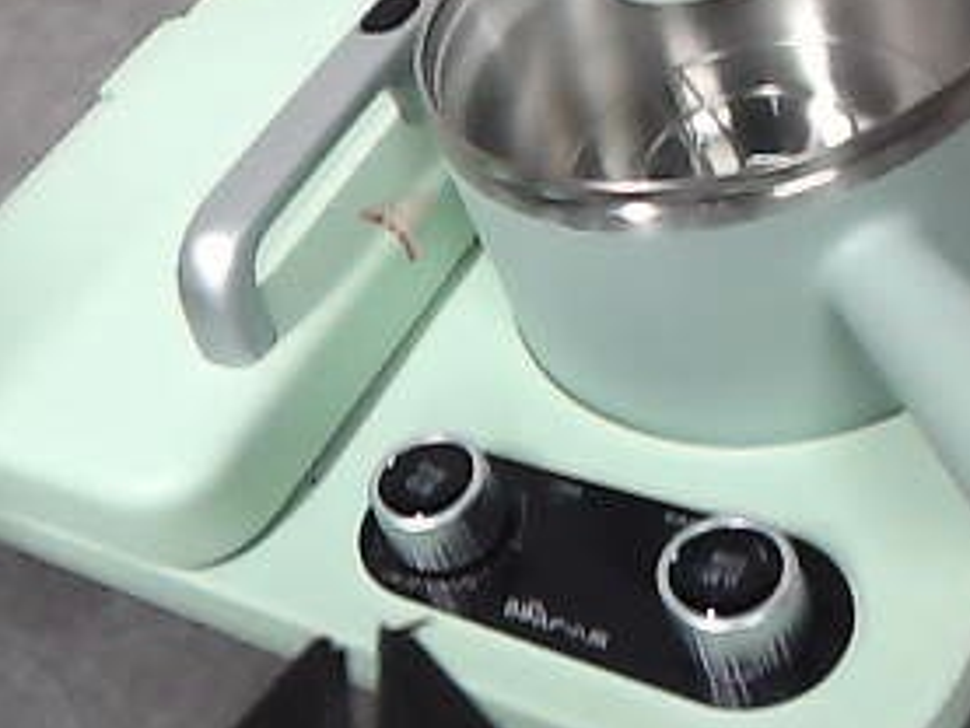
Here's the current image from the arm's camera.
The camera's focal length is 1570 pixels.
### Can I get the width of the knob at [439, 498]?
about 3.3cm

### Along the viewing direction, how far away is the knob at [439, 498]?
about 41.5cm

